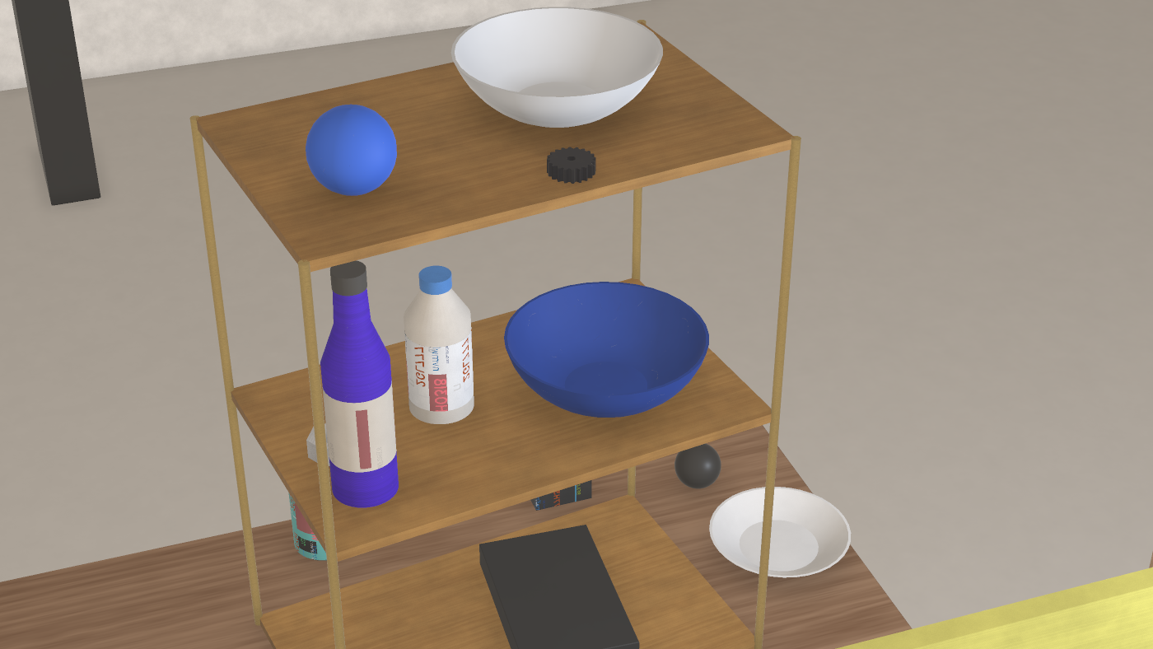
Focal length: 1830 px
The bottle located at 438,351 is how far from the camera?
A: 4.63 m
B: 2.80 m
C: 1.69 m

C

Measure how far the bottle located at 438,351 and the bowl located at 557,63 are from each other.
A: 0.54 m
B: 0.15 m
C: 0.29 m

C

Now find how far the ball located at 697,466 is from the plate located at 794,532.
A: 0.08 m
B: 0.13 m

B

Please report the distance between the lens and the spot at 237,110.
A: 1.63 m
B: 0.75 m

A

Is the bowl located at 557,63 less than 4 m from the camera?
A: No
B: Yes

B

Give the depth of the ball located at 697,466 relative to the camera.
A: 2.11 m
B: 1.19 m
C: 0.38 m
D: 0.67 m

A

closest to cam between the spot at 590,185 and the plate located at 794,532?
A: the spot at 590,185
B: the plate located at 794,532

A

